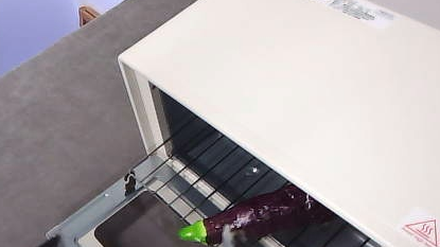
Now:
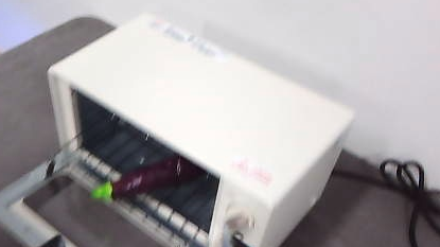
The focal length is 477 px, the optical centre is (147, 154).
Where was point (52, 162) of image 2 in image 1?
[132, 178]
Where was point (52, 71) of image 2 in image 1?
[121, 62]
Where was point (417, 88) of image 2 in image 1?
out of view
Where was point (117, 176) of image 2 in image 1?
[219, 202]
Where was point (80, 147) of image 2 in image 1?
[170, 157]
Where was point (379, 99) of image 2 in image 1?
out of view
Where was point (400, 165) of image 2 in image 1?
out of view
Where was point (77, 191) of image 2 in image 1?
[169, 211]
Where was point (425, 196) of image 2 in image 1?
out of view
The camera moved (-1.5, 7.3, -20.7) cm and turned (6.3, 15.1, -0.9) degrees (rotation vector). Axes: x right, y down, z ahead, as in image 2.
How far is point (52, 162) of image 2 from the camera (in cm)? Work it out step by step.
Match in image 1: (132, 178)
Lens distortion: small
Without the rotation = (132, 178) rotated by (-6.3, -15.1, 0.9) degrees = (0, 232)
Disparity in y = 232 - 162 = 70 px
Pixels from centre = 232 - 154 = 78 px
Depth = (focal length × move down - pixels from centre × move ahead) / disparity = (477 × 7.3 - 78 × (-20.7)) / 70 = (3482.1 - (-1614.6)) / 70 = 5096.7 / 70 = 72.8 cm
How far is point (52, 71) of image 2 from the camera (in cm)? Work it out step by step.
Match in image 1: (121, 62)
Lens distortion: small
Without the rotation = (121, 62) rotated by (-6.3, -15.1, 0.9) degrees = (-8, 111)
Disparity in x = -8 - 52 = -60 px
Pixels from centre = -8 - 147 = -155 px
Depth = (focal length × move right - pixels from centre × move ahead) / disparity = (477 × (-1.5) - (-155) × (-20.7)) / (-60) = (-715.5 - 3208.5) / (-60) = -3924 / (-60) = 65.4 cm
